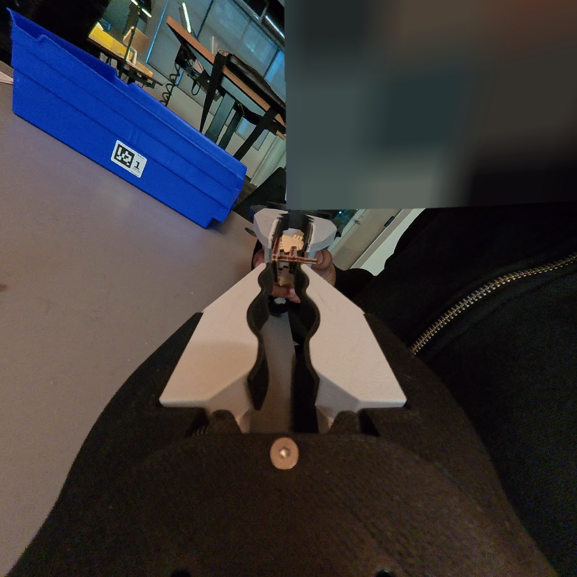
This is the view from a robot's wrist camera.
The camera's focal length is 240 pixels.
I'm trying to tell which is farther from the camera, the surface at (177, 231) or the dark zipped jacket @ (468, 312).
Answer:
surface at (177, 231)
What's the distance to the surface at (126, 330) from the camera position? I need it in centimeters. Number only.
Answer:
17.3
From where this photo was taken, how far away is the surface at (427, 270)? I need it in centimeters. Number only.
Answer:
19.9
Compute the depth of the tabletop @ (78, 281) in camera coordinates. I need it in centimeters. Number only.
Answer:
18.0
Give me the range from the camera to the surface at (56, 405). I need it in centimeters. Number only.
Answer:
11.9
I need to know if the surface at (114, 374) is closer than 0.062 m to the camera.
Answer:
no
